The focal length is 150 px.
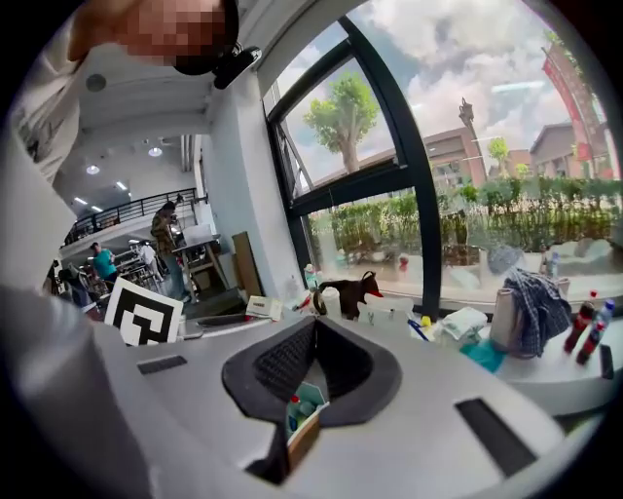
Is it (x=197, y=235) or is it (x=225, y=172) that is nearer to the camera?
(x=225, y=172)

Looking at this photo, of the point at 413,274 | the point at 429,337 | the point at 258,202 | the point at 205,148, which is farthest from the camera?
the point at 205,148

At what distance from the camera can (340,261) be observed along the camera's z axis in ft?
3.833

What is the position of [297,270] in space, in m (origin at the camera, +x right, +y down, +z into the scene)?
(-0.156, 0.196, 1.169)

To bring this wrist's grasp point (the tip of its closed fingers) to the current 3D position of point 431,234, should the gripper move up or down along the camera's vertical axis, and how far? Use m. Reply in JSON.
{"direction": "up", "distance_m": 0.098}

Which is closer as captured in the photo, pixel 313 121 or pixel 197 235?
pixel 313 121

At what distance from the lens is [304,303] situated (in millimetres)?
942

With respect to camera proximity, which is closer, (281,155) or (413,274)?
(413,274)

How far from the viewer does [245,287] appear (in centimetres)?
167.6

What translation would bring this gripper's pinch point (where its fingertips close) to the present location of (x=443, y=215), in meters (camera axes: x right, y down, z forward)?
(0.541, -0.181, 0.393)

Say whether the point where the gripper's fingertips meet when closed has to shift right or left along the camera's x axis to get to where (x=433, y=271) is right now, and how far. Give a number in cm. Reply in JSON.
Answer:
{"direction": "right", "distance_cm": 48.0}

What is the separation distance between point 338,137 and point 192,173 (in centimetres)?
706.4

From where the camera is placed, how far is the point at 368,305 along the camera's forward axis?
558 mm

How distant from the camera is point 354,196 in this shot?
71.5cm

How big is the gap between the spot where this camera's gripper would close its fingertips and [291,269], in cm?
105.6

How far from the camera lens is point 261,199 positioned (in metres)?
0.980

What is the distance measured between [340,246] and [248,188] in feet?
2.571

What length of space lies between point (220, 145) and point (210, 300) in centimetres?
188.8

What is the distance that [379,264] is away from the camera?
92.8 centimetres

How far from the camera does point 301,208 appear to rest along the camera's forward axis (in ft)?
3.379

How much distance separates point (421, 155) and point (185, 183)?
292.45 inches

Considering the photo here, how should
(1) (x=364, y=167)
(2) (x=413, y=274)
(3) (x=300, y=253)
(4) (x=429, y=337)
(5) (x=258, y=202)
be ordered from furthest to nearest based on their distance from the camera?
(3) (x=300, y=253) > (5) (x=258, y=202) > (2) (x=413, y=274) > (1) (x=364, y=167) > (4) (x=429, y=337)

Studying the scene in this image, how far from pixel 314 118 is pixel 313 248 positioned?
0.988 metres

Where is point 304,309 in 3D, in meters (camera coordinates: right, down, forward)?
(-0.080, 0.407, 0.900)

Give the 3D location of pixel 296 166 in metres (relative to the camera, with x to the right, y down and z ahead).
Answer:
(-0.165, -0.651, 1.104)

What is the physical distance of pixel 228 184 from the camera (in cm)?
128.5

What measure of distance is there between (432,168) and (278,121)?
1.182 meters
